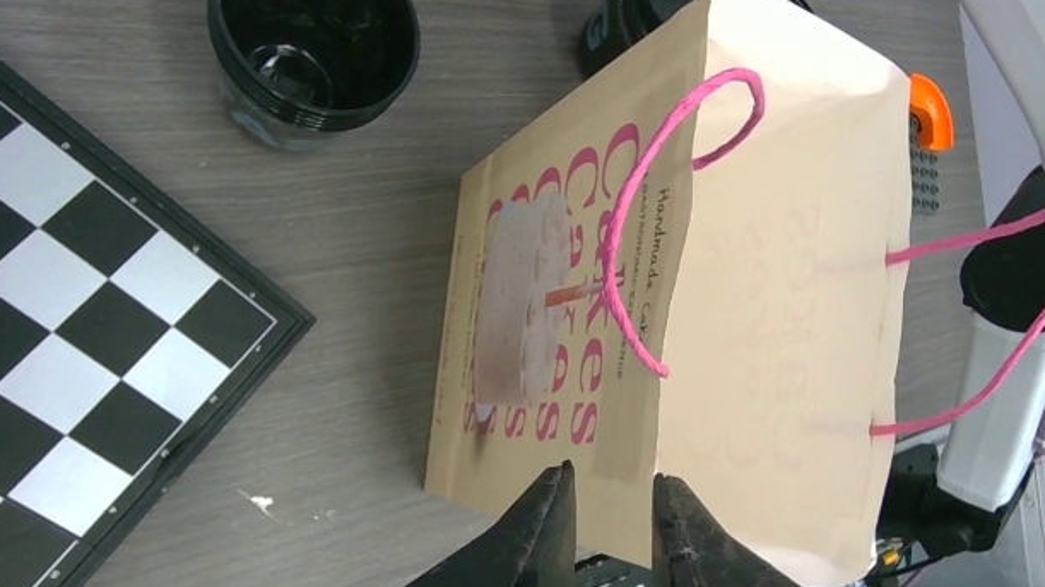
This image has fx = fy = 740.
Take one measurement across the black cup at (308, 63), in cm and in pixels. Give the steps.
True size ≈ 8.6 cm
Edge pixels: (219, 63), (416, 63)
Size in pixels = 416 - 219 = 197 px
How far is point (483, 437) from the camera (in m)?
0.395
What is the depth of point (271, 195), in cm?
42.7
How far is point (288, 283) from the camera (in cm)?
43.1
